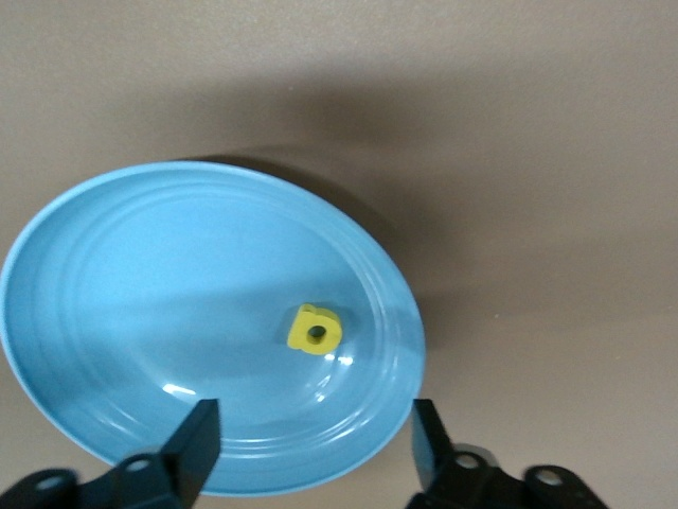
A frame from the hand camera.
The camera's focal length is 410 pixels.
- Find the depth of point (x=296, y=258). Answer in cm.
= 19.2
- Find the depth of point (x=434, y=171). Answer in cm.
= 18.0
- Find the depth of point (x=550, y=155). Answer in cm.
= 17.7
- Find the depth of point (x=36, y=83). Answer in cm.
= 16.4
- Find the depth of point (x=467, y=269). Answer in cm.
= 20.2
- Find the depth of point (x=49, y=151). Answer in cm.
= 17.5
